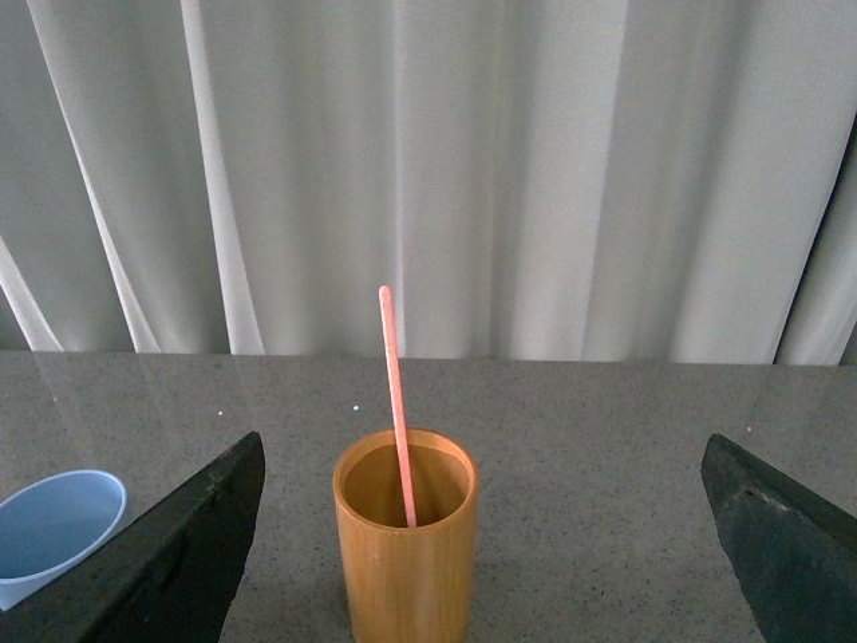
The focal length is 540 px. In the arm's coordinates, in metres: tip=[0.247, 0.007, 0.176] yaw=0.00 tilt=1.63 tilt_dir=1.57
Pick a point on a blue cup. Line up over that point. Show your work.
Blue cup: pixel (67, 515)
Spot straight below the gripper: below the image
Offset right in the image ≈ -0.251 m
Offset up in the image ≈ 0.174 m
Image right, in the arm's axes = (cos(yaw), sin(yaw)) = (cos(0.00), sin(0.00)) = (1.000, 0.000)
Image up, in the arm's axes = (-sin(yaw), cos(yaw)) = (0.000, 1.000)
Move = offset right × image right + offset up × image up = -0.251 × (1.000, 0.000) + 0.174 × (0.000, 1.000) = (-0.251, 0.174) m
Target = tip + move = (0.247, 0.007) + (-0.251, 0.174) = (-0.004, 0.181) m
Length of the move = √((-0.251)² + 0.174²) = 0.305 m
Lined up already (within 0.02 m)? 0.305 ≥ 0.02, so no
